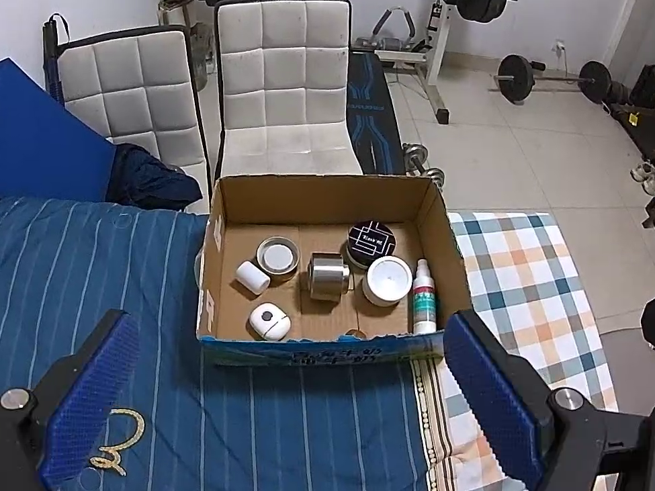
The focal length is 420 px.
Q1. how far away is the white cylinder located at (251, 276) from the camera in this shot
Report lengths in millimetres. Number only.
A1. 565

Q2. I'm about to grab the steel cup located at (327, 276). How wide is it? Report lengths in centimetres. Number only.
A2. 6.0

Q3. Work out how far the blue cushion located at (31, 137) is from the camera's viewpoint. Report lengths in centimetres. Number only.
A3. 75.4

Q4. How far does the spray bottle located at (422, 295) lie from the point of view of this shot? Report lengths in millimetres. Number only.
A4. 545

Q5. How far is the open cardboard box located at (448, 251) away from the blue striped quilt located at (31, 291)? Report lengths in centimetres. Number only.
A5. 61.6

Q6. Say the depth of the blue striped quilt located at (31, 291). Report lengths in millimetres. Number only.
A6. 536

